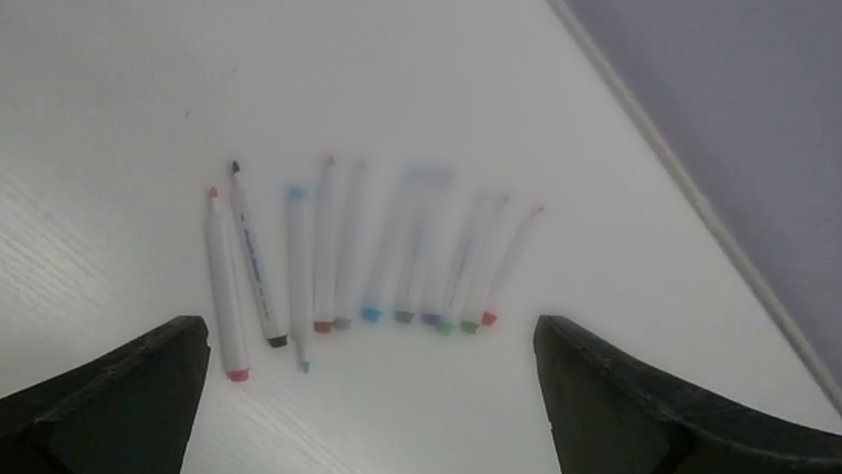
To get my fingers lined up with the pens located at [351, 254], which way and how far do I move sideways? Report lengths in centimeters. left by 2.0
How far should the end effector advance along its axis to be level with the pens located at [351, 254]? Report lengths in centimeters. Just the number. 16.4
